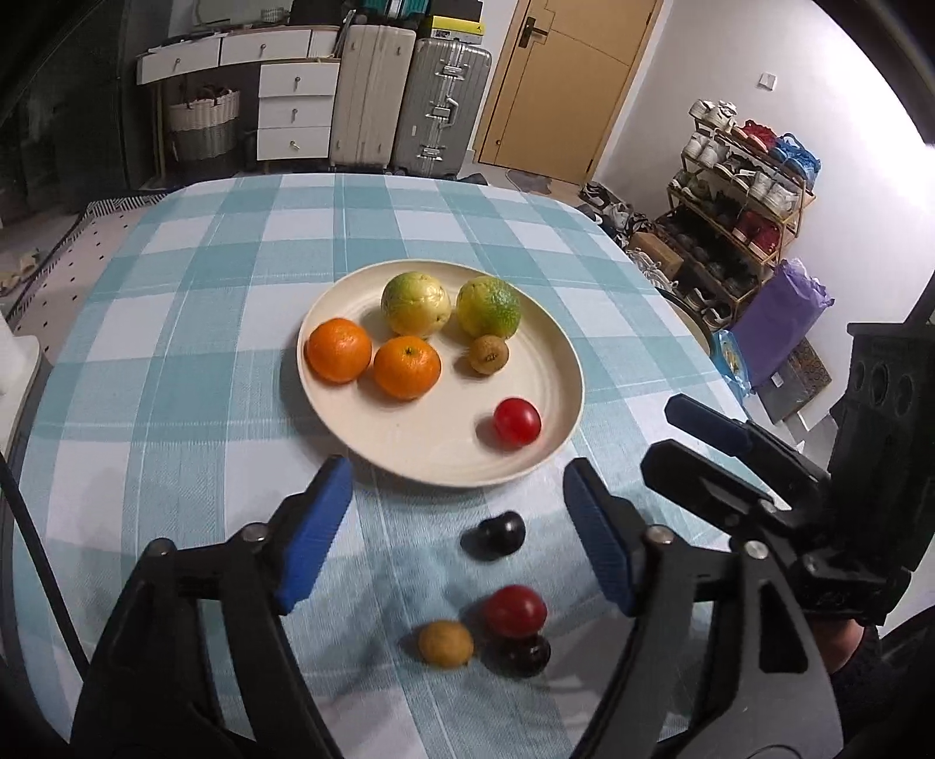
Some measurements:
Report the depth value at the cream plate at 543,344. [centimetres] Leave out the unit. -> 28.6
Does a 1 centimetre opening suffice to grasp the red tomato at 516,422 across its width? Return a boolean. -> false
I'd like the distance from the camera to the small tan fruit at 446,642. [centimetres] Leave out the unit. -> 12.4
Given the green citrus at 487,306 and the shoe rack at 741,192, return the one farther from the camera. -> shoe rack
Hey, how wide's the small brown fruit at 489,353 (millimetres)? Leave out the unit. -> 31
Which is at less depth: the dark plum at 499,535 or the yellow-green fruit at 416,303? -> dark plum
